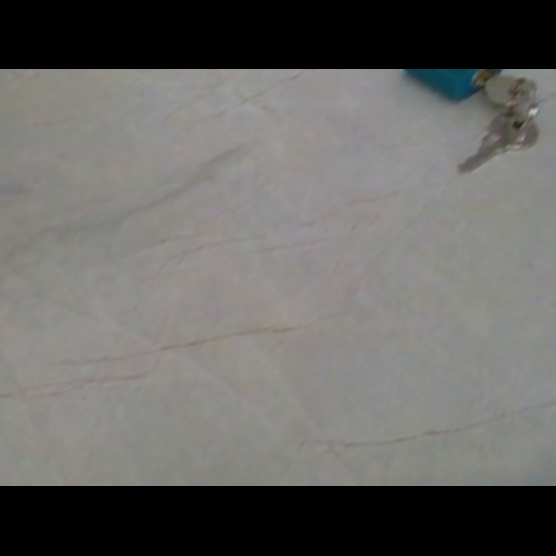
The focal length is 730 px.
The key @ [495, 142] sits 0.232 meters from the camera.
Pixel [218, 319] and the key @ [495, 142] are 0.104 meters apart.
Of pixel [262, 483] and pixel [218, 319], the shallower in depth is pixel [262, 483].
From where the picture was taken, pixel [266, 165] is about 0.228 meters away.
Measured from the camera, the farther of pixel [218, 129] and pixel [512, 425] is pixel [218, 129].
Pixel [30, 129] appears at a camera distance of 0.241 meters.
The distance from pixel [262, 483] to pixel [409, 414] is 0.038 meters.
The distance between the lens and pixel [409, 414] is 0.176 meters.
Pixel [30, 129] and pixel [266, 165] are 0.083 meters apart.
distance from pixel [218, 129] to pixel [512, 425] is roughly 0.127 meters
